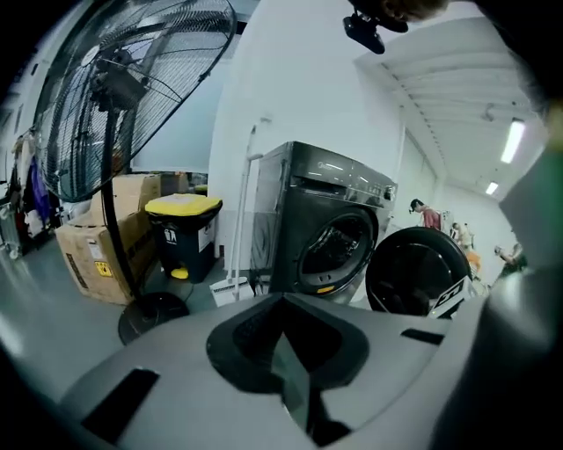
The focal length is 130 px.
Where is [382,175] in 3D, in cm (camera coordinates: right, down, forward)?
(40.1, -20.7, 43.2)

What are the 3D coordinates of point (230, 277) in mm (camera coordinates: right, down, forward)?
(-305, 301, 747)

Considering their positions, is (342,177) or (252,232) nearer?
(342,177)

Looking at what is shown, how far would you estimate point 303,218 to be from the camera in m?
0.390

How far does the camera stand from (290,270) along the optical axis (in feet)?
1.528

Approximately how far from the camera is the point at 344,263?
2.287 feet

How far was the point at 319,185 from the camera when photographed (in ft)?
1.203

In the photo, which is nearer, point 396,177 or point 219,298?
point 219,298

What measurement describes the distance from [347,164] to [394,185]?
1.110 ft

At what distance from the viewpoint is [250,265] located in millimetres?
965

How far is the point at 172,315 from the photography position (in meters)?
0.504

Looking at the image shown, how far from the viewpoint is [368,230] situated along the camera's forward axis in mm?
544

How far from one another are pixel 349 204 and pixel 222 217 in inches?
36.14

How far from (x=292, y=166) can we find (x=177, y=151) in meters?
1.340

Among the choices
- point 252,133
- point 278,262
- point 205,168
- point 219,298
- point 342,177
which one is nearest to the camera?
point 342,177

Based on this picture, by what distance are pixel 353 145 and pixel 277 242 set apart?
1436 millimetres

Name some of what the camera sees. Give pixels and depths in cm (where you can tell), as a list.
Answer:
- machine [330,238]: 90.7 cm
- cardboard box [101,246]

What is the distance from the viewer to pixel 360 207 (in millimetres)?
447
